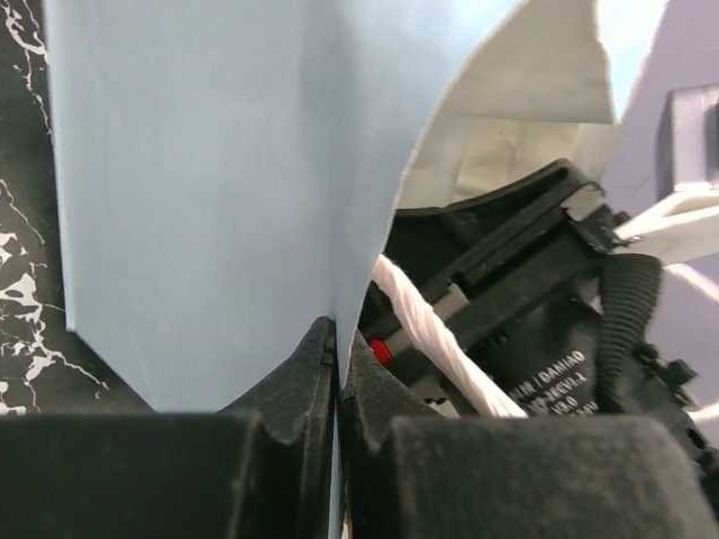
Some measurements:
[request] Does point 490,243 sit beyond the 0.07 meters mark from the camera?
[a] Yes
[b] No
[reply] [a]
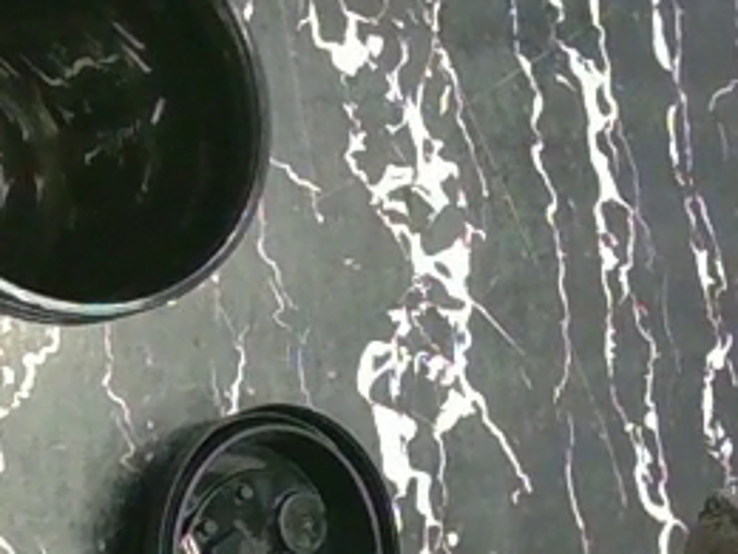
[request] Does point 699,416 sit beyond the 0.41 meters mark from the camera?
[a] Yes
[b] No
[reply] [a]
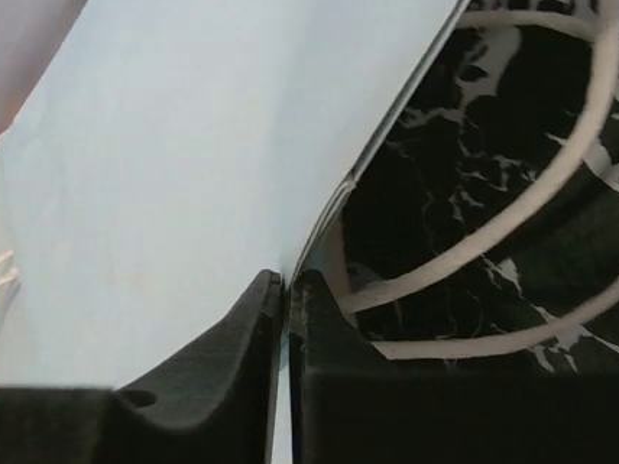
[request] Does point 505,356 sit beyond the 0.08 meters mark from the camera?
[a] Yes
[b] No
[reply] [a]
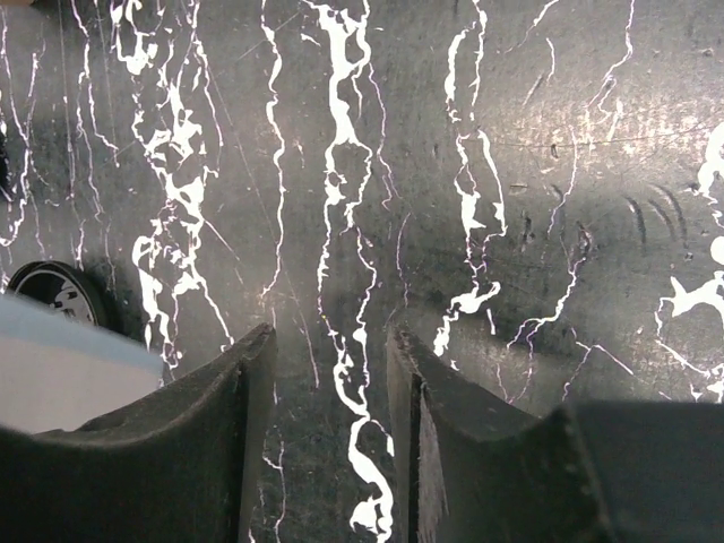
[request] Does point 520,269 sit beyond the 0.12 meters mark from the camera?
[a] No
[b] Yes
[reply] [b]
